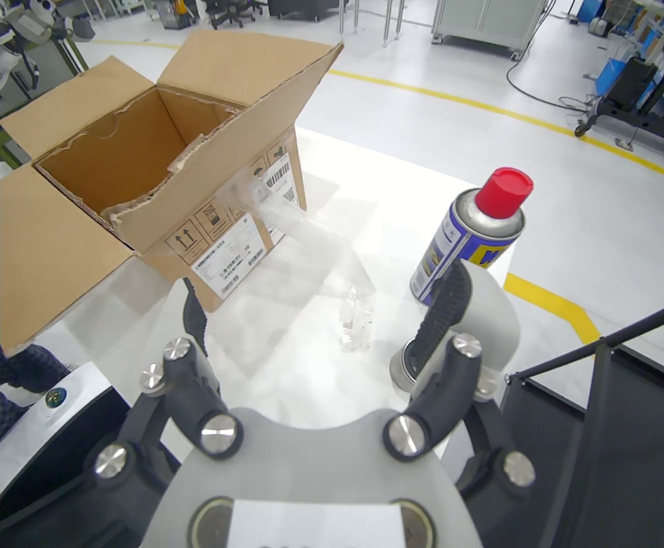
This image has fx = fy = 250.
(1) In terms of depth, which comes first from the camera: the spot at pixel column 189, row 204 or the tin at column 401, row 364? Tell me briefly.
Solution: the spot at pixel column 189, row 204
(2) Could you check if the spot at pixel column 230, row 225 is closer to the camera than 20 centimeters?
Solution: Nope
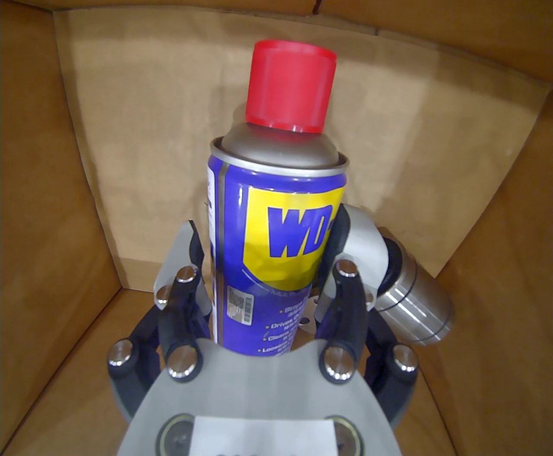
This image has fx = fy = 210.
(3) In terms of depth, which comes first from the camera: the silver cylinder at column 415, row 302 or the spot at pixel column 182, row 335? Tell me briefly.
Solution: the spot at pixel column 182, row 335
(4) Could you check if the box wall at column 151, row 108 is closer to the camera than 19 centimeters?
Solution: Yep
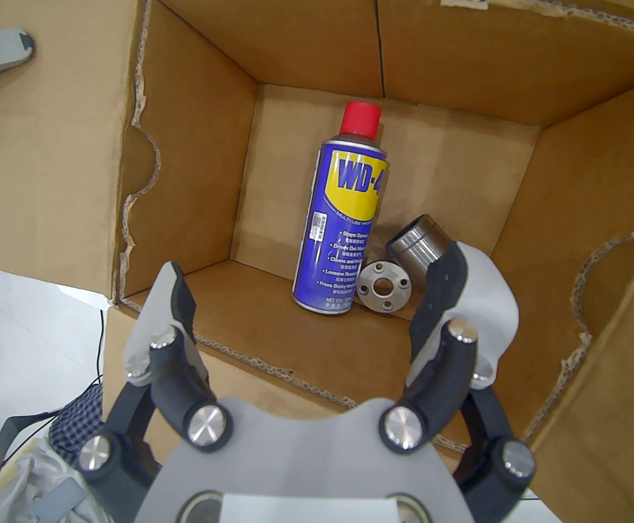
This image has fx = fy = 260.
(5) In terms of depth, which comes first from the camera: the spot at pixel column 500, row 43 or the spot at pixel column 279, row 196? Tell me briefly.
Solution: the spot at pixel column 500, row 43
(6) Could you check if the spot at pixel column 158, row 54 is closer to the camera than 8 centimeters?
Solution: Nope
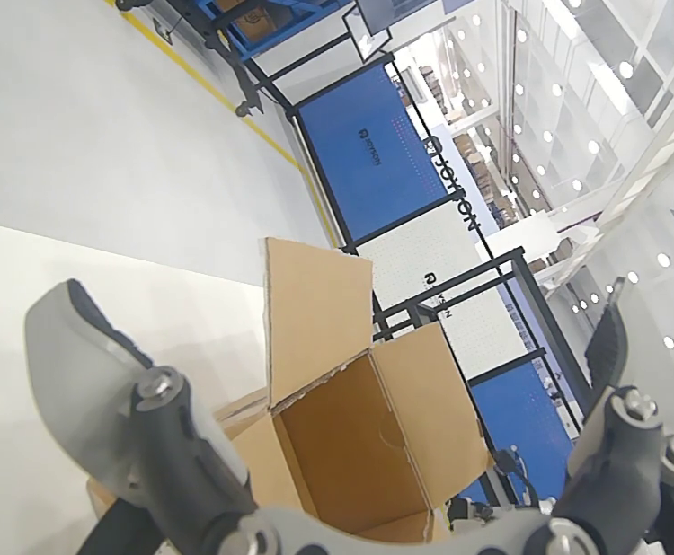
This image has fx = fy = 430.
(7) In terms of depth, which comes first from the camera: the box at column 376, row 430 or the spot at pixel column 524, row 538? Tell me briefly.
Solution: the spot at pixel column 524, row 538
(8) Could you check if the spot at pixel column 336, row 39 is closer to the camera than 500 centimeters?
Solution: Yep
